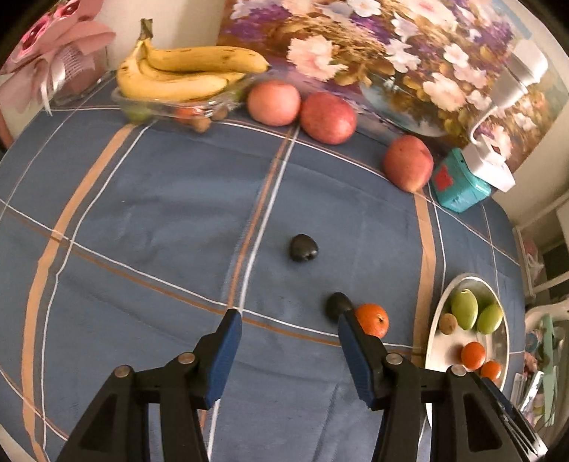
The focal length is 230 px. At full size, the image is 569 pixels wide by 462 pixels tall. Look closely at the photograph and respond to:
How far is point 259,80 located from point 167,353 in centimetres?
32.6

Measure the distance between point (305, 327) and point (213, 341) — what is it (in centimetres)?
11.9

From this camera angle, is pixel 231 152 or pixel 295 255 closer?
pixel 295 255

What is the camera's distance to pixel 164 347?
0.149m

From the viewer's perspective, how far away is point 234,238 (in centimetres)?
20.5

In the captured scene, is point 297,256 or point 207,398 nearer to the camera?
point 207,398

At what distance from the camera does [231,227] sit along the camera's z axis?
8.23 inches

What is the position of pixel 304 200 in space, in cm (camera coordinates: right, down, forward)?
(2.1, -3.2, 23.9)

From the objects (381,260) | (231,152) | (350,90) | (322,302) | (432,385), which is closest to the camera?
(432,385)

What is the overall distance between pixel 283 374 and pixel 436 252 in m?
0.234

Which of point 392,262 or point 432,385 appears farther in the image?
point 392,262

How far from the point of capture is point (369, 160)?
0.985 ft

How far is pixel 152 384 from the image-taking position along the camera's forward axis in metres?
0.059

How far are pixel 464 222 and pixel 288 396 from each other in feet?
1.253

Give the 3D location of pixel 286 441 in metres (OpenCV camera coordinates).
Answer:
(0.001, 0.176, 0.132)

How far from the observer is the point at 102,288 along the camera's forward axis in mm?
154

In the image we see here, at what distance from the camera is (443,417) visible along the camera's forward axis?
4.2cm

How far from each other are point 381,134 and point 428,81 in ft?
0.406

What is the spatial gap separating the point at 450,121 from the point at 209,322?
0.420m

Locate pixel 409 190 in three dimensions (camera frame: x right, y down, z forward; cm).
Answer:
(17.0, -5.9, 27.8)

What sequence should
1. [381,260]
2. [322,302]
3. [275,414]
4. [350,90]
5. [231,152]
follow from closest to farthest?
[275,414]
[322,302]
[381,260]
[231,152]
[350,90]

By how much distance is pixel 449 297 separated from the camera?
0.717 ft

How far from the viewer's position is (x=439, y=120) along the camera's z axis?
269 mm
